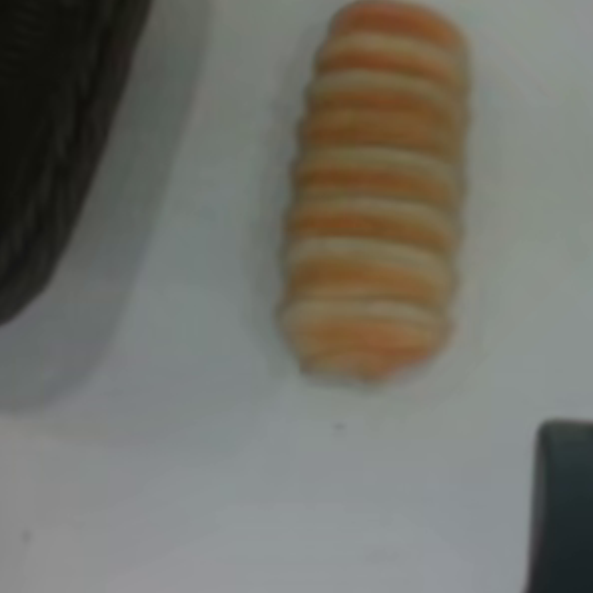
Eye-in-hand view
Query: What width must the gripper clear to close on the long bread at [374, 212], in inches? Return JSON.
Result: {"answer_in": 2.4}
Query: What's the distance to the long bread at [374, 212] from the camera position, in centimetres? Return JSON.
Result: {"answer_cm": 41.6}
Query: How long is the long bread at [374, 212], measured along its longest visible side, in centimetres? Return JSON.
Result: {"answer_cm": 14.1}
